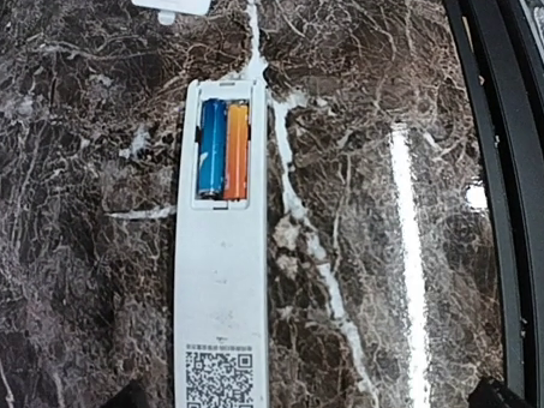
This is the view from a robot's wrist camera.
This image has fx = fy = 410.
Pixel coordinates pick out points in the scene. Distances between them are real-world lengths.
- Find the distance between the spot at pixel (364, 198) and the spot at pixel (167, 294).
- ~0.10 m
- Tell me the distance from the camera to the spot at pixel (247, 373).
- It's 0.14 m away.
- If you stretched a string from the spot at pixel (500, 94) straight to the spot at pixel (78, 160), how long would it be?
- 0.22 m
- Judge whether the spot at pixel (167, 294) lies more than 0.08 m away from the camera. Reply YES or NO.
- YES
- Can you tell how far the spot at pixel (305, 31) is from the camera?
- It's roughly 0.21 m from the lens.
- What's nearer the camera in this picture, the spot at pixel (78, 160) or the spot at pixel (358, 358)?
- The spot at pixel (358, 358) is nearer the lens.
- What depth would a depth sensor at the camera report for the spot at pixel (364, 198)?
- Its depth is about 0.18 m.
